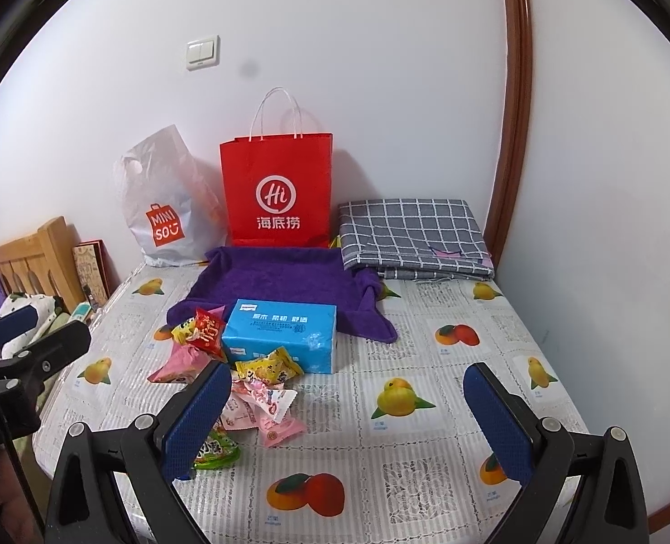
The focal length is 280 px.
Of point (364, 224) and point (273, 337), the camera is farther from point (364, 224).
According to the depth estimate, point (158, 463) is 0.05 m from the camera.
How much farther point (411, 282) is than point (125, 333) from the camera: 0.16 m.
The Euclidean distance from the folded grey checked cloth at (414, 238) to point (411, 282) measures 0.12 m.
